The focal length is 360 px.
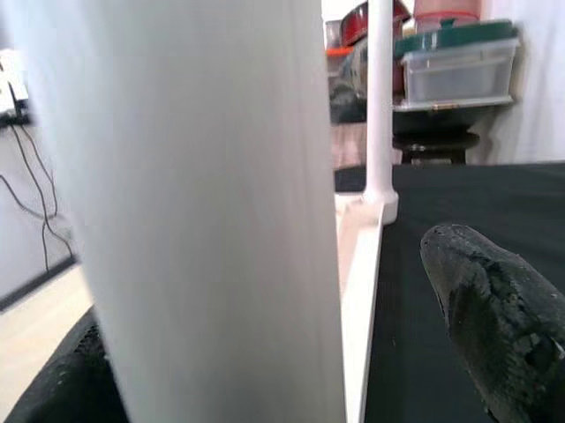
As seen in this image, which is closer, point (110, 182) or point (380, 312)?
point (110, 182)

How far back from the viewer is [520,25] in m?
0.92

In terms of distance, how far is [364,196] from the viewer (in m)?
0.48

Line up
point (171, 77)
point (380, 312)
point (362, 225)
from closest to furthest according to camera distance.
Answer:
point (171, 77), point (380, 312), point (362, 225)

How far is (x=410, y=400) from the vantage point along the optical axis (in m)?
0.22

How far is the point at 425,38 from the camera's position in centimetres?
93.7

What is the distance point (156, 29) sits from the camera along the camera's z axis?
45 millimetres

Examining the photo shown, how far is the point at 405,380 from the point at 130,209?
23.3cm

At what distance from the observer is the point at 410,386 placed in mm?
226

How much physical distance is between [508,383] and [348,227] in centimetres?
36.7

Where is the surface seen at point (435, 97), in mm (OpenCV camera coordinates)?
(410, -299, 958)

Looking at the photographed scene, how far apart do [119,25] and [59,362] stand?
0.06 metres

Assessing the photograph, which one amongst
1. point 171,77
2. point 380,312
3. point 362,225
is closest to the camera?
point 171,77

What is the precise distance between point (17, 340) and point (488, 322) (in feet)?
1.19

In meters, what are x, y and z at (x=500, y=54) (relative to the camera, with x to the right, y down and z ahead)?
(0.541, -0.384, 0.886)

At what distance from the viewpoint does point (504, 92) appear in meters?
0.92

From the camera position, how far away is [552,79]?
2.598 ft

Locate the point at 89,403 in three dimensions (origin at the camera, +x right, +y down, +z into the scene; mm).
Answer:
(-33, 33, 61)

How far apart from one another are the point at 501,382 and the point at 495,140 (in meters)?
1.20

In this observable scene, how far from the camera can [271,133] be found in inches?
2.14

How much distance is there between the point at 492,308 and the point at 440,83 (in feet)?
3.33

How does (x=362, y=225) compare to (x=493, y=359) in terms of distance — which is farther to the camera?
(x=362, y=225)

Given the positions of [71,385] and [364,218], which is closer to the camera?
[71,385]
